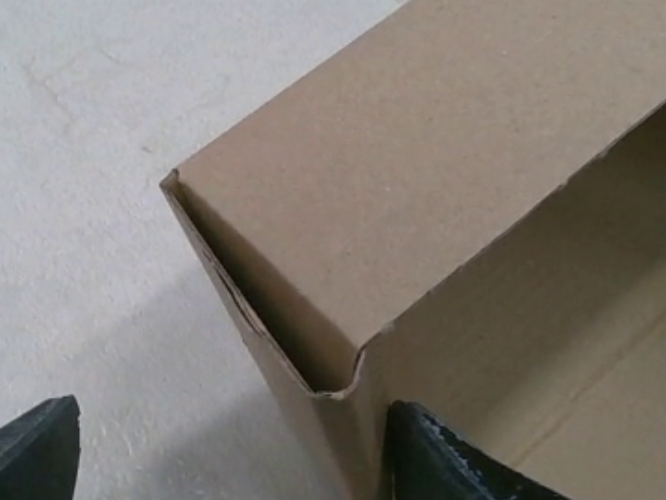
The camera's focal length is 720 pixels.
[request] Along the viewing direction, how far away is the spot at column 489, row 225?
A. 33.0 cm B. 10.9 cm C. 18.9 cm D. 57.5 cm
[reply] B
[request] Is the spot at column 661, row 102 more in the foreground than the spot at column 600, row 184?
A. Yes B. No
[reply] A
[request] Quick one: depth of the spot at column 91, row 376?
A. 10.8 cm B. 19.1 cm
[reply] B
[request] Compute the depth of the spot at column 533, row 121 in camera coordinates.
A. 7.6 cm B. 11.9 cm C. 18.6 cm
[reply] B
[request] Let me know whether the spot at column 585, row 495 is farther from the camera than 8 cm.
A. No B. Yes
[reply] B
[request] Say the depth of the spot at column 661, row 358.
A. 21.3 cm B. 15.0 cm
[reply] A
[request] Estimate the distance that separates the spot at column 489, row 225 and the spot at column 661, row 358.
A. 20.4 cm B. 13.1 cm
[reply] B
